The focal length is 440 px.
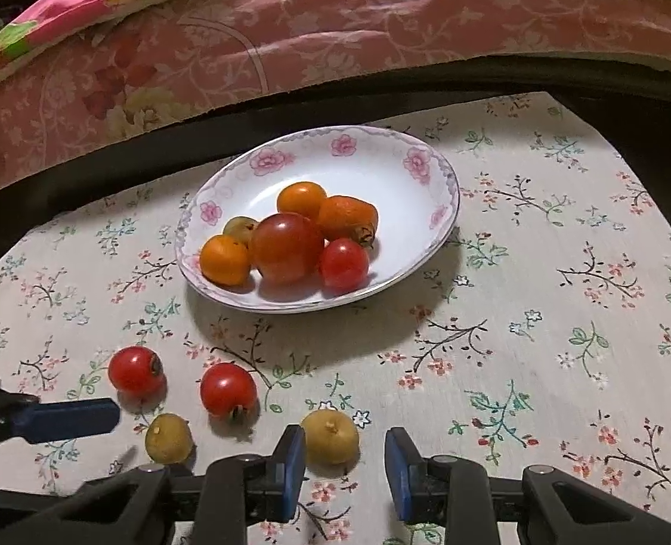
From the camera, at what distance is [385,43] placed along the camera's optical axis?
31.6 centimetres

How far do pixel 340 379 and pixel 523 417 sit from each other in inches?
3.67

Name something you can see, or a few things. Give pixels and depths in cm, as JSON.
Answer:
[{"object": "white floral plate", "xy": [402, 150], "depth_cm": 30.9}]

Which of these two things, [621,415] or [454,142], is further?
[454,142]

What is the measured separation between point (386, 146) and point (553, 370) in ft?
0.643

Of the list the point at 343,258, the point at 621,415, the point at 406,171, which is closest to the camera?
the point at 621,415

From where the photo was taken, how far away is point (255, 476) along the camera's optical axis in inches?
3.83

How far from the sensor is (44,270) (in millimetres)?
347

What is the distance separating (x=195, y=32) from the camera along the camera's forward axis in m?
0.321

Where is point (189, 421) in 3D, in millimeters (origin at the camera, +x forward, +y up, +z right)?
(220, -78, -79)

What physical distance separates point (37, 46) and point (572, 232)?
47.6 centimetres

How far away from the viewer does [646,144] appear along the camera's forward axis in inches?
13.78

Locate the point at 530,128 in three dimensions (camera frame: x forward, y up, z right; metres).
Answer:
(0.336, 0.125, 0.161)

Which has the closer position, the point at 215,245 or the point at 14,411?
the point at 14,411

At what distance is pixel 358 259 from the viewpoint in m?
0.238

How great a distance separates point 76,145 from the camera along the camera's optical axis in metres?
0.372

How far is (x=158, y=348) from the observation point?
259 millimetres

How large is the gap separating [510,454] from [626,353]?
8.8 cm
